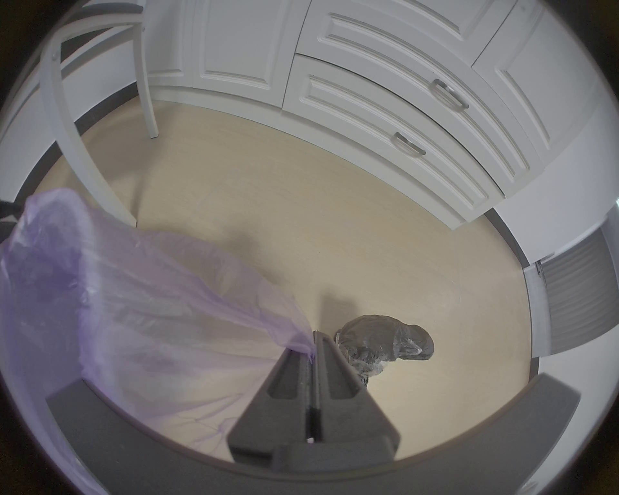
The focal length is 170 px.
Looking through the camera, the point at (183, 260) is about 25.2 cm away.
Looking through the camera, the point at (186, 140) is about 39.0 cm away.
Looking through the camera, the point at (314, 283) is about 32.2 cm away.
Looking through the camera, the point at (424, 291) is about 39.7 cm away.
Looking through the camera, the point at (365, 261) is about 37.9 cm away.
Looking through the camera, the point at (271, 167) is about 42.6 cm away.
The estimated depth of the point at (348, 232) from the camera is 40.2 cm.
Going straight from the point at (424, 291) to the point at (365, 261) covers 20.6 cm.
